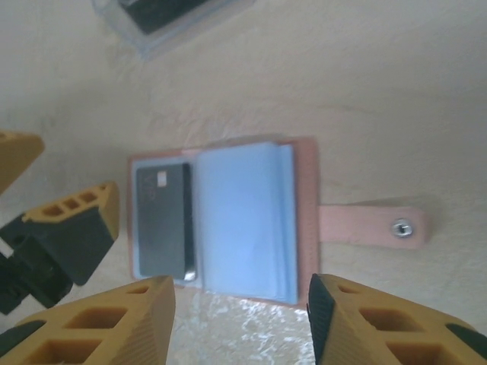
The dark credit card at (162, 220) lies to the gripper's left.
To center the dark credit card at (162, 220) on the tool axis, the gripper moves 6.3 centimetres left and 5.9 centimetres down.
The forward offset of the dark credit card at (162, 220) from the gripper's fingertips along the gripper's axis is 12.2 centimetres.
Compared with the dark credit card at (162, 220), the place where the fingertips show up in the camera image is lower.
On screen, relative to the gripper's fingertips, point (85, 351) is lower.
